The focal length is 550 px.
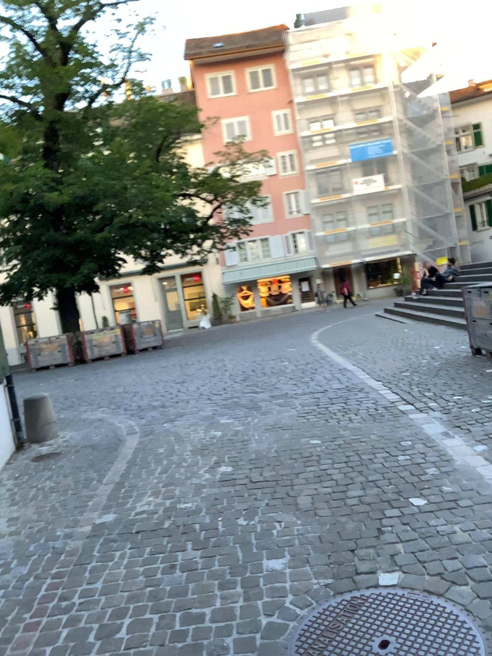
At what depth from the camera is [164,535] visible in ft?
10.2

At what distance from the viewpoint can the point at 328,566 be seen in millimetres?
2562

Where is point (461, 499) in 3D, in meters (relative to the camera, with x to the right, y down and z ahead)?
(1.21, 1.00, 3.07)

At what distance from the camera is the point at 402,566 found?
2.47 meters

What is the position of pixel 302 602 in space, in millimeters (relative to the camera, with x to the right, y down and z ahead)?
(242, 1184, 2311)

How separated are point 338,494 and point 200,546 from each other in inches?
37.2

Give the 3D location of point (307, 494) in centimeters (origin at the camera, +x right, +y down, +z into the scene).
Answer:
(39, 109, 344)

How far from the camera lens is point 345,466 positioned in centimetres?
387

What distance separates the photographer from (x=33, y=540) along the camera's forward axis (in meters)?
3.25

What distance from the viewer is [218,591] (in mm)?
2469

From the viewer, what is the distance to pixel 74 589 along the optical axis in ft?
8.71

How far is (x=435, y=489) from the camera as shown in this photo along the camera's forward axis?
129 inches

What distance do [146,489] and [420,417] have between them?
8.00 feet

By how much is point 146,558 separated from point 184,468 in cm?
132

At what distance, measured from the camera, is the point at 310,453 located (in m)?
4.25
